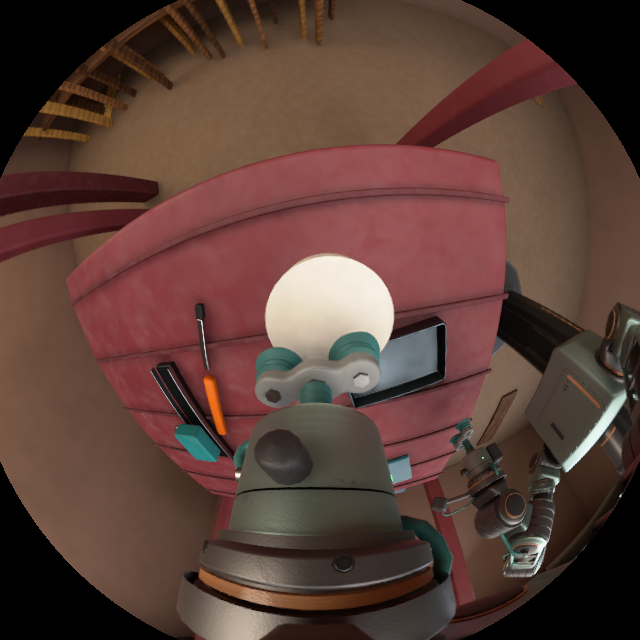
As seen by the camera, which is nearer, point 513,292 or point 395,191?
point 395,191

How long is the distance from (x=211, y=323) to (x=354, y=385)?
0.811 ft

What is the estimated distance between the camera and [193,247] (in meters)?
0.234

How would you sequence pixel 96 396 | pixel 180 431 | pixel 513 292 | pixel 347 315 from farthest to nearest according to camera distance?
pixel 96 396
pixel 513 292
pixel 180 431
pixel 347 315

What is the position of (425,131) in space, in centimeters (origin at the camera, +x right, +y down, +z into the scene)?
(24.0, -42.9, 29.9)

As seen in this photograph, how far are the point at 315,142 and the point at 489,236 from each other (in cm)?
83.4

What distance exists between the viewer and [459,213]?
0.712 feet

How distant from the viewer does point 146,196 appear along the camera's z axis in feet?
2.187

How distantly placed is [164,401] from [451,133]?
0.860 metres

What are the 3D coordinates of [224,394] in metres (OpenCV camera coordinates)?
(-0.170, 0.133, 0.334)

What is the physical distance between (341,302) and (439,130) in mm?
477

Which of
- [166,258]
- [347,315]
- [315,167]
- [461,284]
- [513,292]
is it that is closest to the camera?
[347,315]

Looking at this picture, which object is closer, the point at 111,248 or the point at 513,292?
the point at 111,248

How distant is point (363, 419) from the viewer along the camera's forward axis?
0.208ft

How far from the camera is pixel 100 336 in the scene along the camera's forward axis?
11.34 inches

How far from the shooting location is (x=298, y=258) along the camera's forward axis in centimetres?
24.5

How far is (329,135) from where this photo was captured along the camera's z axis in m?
0.669

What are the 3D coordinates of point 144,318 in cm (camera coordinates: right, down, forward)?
(-30.0, -0.3, 27.3)

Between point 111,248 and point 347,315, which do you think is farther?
point 111,248

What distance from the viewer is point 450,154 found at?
183 mm

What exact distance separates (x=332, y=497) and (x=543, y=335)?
90.1cm

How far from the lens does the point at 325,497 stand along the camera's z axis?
0.115 feet

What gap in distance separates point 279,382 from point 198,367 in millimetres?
280
